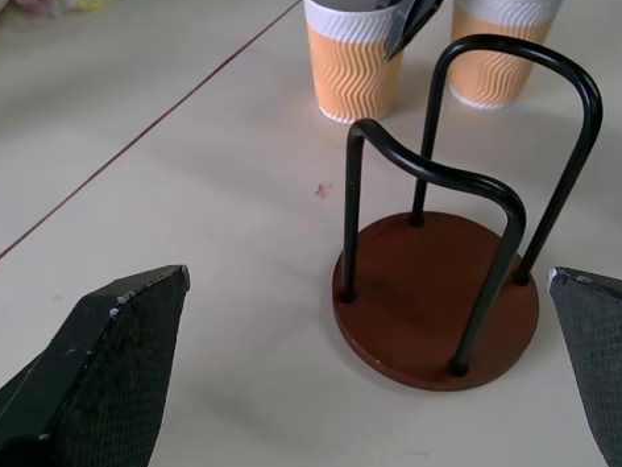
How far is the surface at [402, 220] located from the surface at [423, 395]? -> 4 inches
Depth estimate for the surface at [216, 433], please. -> 8 inches
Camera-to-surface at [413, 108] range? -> 14 inches
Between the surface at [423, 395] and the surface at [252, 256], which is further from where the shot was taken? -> the surface at [252, 256]
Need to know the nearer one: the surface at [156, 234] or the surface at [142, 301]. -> the surface at [142, 301]
